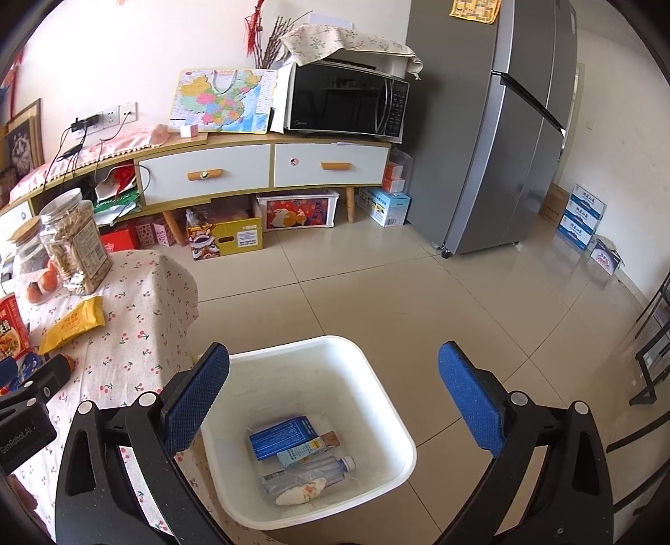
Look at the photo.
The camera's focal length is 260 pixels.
Is the crumpled wad at column 299, row 492 out past 20 cm from the camera? Yes or no?
Yes
Is point column 233, row 185 out past 40 cm from the camera? Yes or no?
Yes
Is point column 434, row 264 out past 200 cm from the camera? Yes or no?
No
Is point column 256, row 448 out past 60 cm from the camera? Yes or no?
No
Is point column 305, row 312 out past 200 cm from the camera? Yes or no?
No
